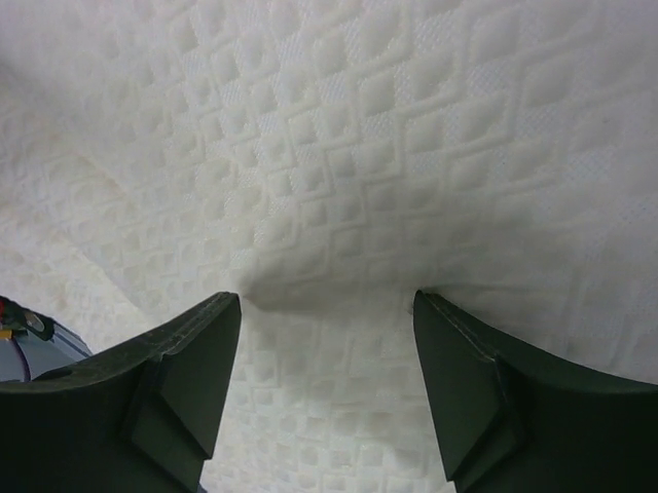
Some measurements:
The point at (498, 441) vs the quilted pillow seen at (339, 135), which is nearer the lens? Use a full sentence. Of the point at (498, 441) and the quilted pillow seen at (339, 135), the lower depth value goes to the point at (498, 441).
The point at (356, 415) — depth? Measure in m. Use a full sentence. The camera sees the point at (356, 415) at a depth of 0.164m.
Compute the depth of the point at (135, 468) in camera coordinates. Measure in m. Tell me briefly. Measured from the camera, the point at (135, 468) is 0.071m away.
